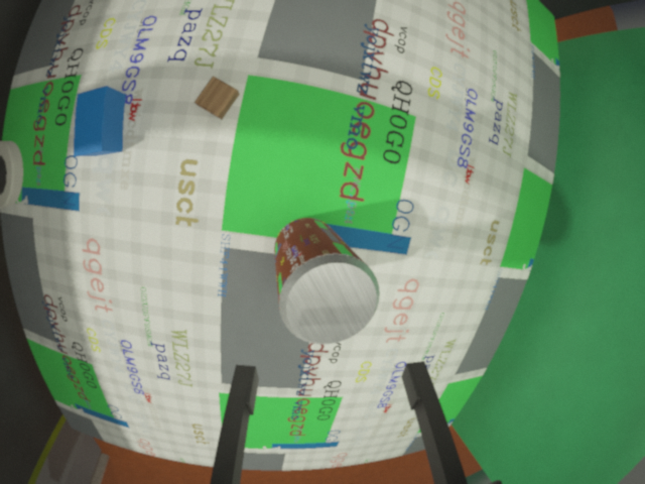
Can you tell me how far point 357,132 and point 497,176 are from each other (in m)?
0.21

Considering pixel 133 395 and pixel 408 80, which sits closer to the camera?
pixel 408 80

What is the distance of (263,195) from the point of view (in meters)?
0.25

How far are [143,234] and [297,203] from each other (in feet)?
0.56

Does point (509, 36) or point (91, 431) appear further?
point (91, 431)

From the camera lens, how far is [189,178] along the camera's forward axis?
23.3cm

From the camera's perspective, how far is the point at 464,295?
0.34 meters

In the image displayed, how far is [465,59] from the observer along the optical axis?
24.8 cm

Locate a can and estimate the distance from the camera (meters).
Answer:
[321, 283], 0.155 meters

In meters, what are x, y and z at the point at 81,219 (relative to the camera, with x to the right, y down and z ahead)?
(-0.275, -0.026, 0.213)

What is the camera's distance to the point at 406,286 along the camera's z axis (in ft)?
1.04

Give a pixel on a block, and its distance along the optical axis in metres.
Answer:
[217,97], 0.200 metres

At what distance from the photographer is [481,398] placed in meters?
0.51

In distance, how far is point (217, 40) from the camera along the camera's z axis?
19.7 centimetres

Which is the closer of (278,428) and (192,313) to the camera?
(192,313)

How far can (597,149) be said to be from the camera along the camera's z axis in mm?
291

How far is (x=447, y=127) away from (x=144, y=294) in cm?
40.3

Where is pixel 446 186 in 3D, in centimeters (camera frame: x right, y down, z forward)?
(14.9, -6.7, 28.9)

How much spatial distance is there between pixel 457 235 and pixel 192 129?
1.076ft
